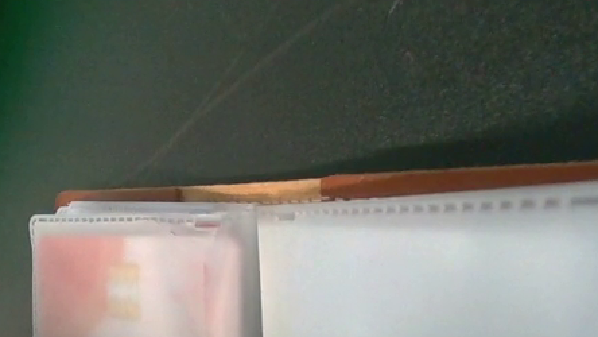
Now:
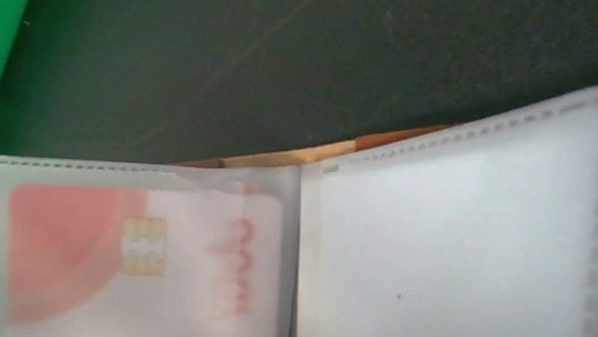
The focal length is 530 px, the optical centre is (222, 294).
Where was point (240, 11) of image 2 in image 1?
[220, 40]
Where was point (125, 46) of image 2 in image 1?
[92, 74]
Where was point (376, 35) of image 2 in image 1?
[394, 81]
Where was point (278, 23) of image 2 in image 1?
[267, 58]
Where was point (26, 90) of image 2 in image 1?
out of view
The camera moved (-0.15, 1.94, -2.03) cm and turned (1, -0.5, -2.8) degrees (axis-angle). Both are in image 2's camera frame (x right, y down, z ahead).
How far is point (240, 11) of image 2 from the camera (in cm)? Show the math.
Same point in image 1: (220, 40)
Lens distortion: small
With the camera's turn undone = (220, 40) rotated by (-1, 0.5, 2.8) degrees = (237, 52)
Shift in y = 52 - 11 = 41 px
Pixels from centre = 52 - 294 = -242 px
Depth = (focal length × move down - pixels from centre × move ahead) / shift = (530 × 1.94 - (-242) × (-2.03)) / 41 = (1028.2 - 491.26) / 41 = 536.94 / 41 = 13.1 cm
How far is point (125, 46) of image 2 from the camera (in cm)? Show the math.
Same point in image 1: (92, 74)
Lens distortion: small
With the camera's turn undone = (92, 74) rotated by (-1, 0.5, 2.8) degrees = (108, 79)
Shift in y = 79 - 46 = 33 px
Pixels from centre = 79 - 294 = -215 px
Depth = (focal length × move down - pixels from centre × move ahead) / shift = (530 × 1.94 - (-215) × (-2.03)) / 33 = (1028.2 - 436.45) / 33 = 591.75 / 33 = 17.9 cm
